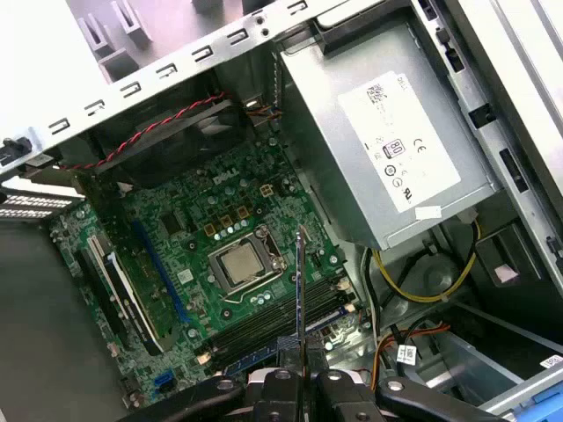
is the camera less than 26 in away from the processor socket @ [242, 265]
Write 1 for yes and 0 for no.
1
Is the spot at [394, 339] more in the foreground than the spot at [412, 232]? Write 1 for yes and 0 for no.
0
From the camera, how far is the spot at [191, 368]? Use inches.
roughly 13.3 in
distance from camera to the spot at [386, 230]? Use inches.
roughly 8.1 in
